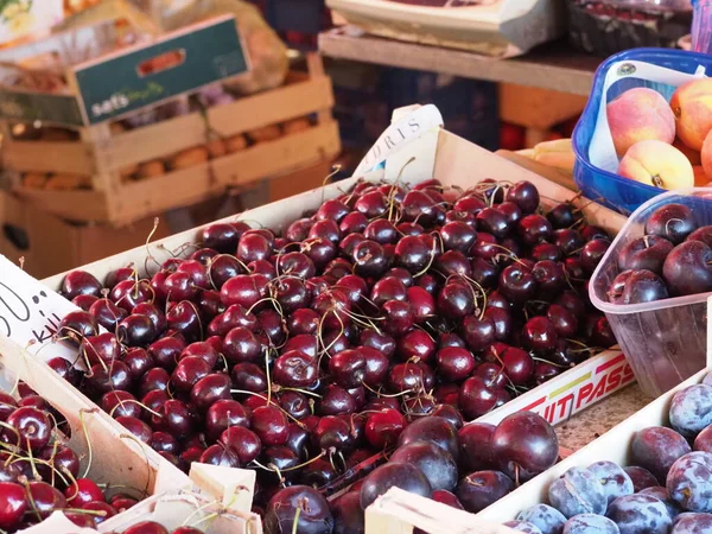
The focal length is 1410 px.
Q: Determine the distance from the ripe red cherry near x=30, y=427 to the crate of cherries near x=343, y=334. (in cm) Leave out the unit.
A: 23.1
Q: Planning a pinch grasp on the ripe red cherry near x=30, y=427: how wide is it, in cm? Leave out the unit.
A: 2.7
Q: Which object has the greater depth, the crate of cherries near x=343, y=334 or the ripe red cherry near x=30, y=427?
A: crate of cherries
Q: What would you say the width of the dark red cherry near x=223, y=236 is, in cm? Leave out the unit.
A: 2.2
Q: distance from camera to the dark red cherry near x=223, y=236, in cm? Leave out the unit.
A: 107.2
